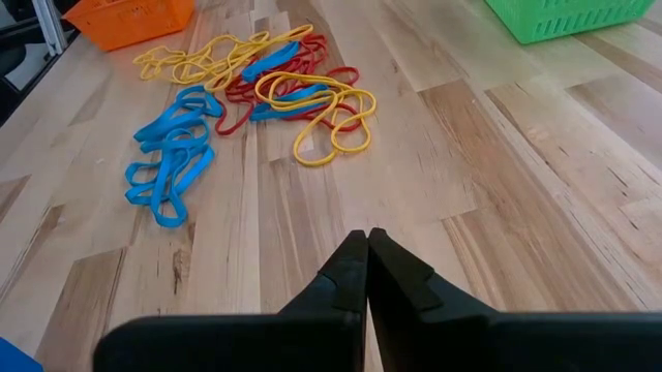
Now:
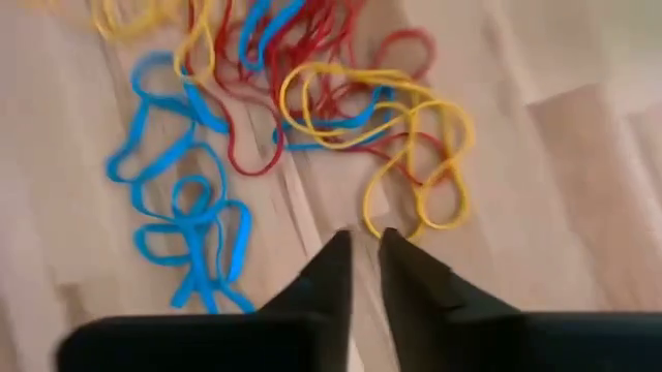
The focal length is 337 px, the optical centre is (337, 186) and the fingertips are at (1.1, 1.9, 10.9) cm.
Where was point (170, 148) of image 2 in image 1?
[178, 118]
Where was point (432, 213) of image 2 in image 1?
[344, 143]
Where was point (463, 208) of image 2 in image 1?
[367, 140]
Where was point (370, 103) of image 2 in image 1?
[313, 90]
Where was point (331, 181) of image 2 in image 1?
[277, 137]
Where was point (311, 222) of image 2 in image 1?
[255, 158]
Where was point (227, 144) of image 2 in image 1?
[217, 122]
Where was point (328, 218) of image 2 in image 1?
[268, 155]
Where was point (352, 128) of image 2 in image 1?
[298, 100]
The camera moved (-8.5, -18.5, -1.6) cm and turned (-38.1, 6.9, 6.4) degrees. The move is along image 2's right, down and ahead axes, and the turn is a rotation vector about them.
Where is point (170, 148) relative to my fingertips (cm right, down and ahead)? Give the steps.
In image 1: (178, 118)
Lens distortion: small
With the camera's turn undone = (178, 118) rotated by (38.1, -6.9, -6.4) degrees = (-3, -194)
Parallax in y = -194 - 148 = -342 px
Pixels from centre = -194 - 186 = -380 px
Depth = (focal length * move down - pixels from centre * move ahead) / parallax = (337 * (-18.5) - (-380) * (-1.6)) / (-342) = (-6234.5 - 608) / (-342) = -6842.5 / (-342) = 20.0 cm
Right of the camera = (x - centre x) * depth / focal length = (170 - 337) * 20.0 / 337 = -9.9 cm
Down from the camera = (y - centre y) * depth / focal length = (148 - 186) * 20.0 / 337 = -2.3 cm
From the fingertips = (right, down, depth) - fingertips = (-9.9, -2.3, 20.0) - (1.1, 1.9, 10.9) = (-11.0, -4.2, 9.1) cm
Between the fingers? no
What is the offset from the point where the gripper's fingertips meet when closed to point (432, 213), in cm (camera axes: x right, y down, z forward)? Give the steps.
In image 1: (344, 143)
Lens distortion: small
With the camera's turn undone = (344, 143) rotated by (38.1, -6.9, -6.4) degrees = (272, -155)
Parallax in y = -155 - 213 = -368 px
Pixels from centre = -155 - 186 = -341 px
Depth = (focal length * move down - pixels from centre * move ahead) / parallax = (337 * (-18.5) - (-341) * (-1.6)) / (-368) = (-6234.5 - 545.6) / (-368) = -6780.1 / (-368) = 18.4 cm
Right of the camera = (x - centre x) * depth / focal length = (432 - 337) * 18.4 / 337 = 5.2 cm
Down from the camera = (y - centre y) * depth / focal length = (213 - 186) * 18.4 / 337 = 1.5 cm
From the fingertips = (right, down, depth) - fingertips = (5.2, 1.5, 18.4) - (1.1, 1.9, 10.9) = (4.1, -0.4, 7.5) cm
Between the fingers? no
